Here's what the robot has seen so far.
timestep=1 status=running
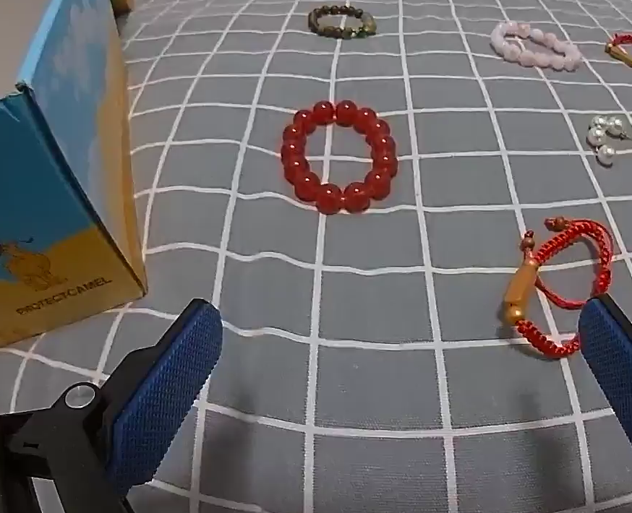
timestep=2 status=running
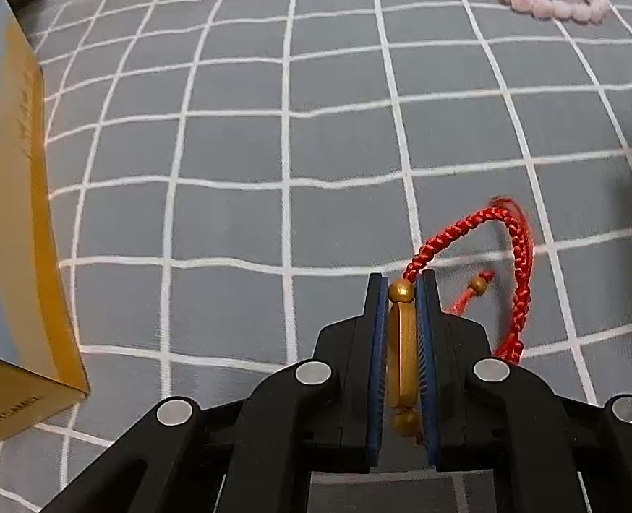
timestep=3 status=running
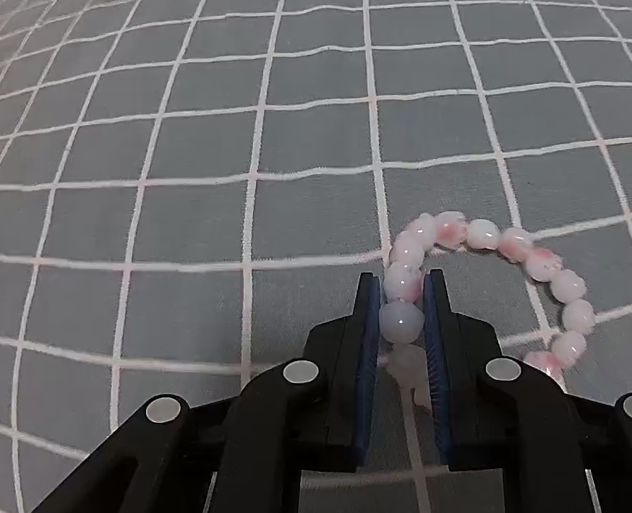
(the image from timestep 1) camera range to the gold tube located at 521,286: 16.6 cm
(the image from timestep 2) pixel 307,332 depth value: 15.2 cm
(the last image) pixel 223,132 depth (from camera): 18.3 cm
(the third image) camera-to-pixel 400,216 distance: 15.6 cm
